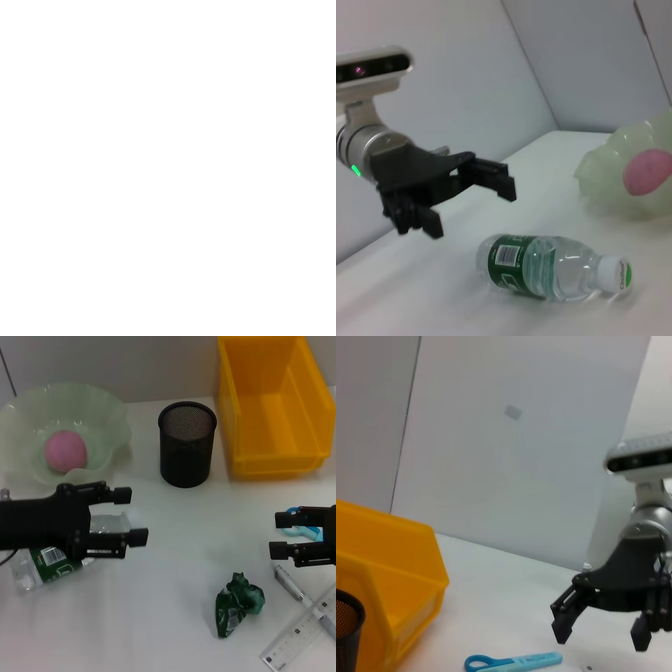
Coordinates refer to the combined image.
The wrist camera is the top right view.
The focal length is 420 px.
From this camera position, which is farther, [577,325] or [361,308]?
[361,308]

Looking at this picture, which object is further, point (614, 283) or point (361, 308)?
point (361, 308)

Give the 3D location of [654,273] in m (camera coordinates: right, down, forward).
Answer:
(0.142, 0.099, 0.398)

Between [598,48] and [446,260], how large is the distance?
1.369 ft

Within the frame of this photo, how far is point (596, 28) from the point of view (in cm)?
67.4

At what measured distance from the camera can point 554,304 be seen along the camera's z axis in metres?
0.426

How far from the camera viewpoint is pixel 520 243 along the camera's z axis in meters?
0.436

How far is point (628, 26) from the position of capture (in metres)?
0.606

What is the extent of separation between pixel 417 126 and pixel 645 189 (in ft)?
1.764

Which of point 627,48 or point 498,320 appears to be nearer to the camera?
point 498,320

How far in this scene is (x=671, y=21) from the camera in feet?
1.746

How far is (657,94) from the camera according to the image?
63.2 cm

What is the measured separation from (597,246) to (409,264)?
0.328 metres

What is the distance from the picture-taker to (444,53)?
87.8 centimetres

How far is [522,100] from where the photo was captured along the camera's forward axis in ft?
3.181

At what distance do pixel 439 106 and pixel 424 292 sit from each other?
0.435 meters

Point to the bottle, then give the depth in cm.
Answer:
(552, 269), 39.9 cm

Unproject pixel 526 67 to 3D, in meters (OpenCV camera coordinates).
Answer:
(0.052, -0.228, 0.961)
